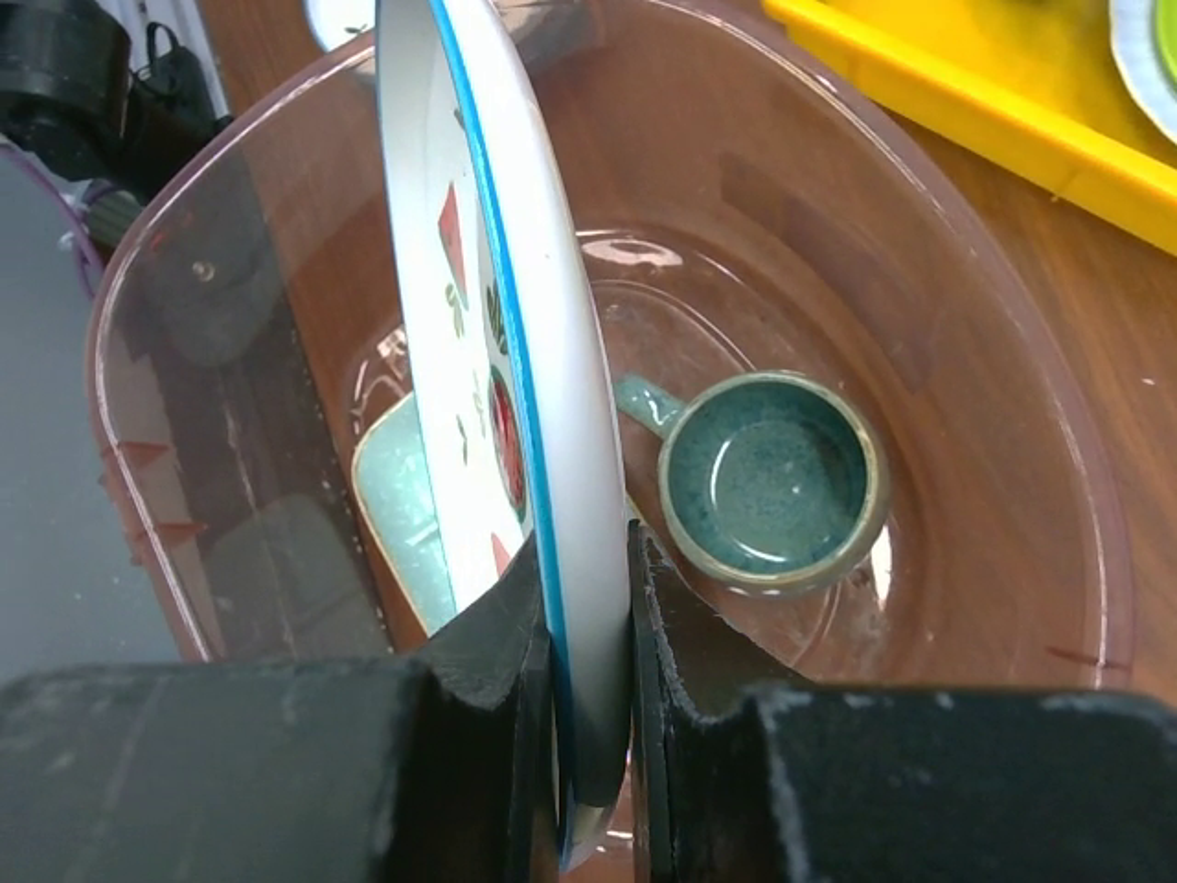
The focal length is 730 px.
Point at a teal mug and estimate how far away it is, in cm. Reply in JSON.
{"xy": [775, 479], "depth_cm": 37.5}
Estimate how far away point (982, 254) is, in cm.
23.3
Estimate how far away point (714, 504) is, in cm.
37.7
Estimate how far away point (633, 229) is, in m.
0.43
